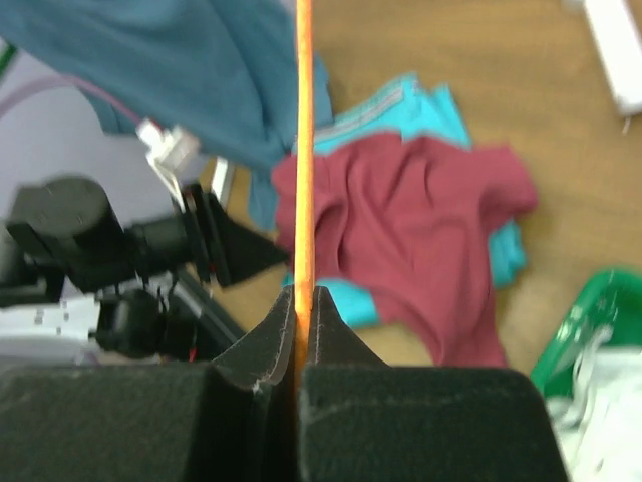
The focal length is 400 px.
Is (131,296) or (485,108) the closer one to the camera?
(485,108)

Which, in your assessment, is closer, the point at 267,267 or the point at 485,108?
the point at 267,267

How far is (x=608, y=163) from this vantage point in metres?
0.37

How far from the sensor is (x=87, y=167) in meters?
0.69

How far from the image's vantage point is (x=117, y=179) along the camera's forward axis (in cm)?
72.8

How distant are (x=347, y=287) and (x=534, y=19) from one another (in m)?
0.39

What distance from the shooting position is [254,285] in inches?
22.89

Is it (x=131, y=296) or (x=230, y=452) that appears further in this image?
(x=131, y=296)

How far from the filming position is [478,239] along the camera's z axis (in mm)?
342

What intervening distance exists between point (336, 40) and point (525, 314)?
1.773ft

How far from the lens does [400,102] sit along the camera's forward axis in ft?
1.58

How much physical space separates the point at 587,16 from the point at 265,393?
0.54m

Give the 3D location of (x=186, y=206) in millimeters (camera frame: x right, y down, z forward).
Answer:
(-130, -35, 370)

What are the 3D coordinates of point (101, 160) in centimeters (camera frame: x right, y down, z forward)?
(-39.6, -14.8, 69.7)

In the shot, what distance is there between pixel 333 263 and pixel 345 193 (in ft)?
0.27

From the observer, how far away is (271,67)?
1.953ft

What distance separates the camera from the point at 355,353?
8.4cm
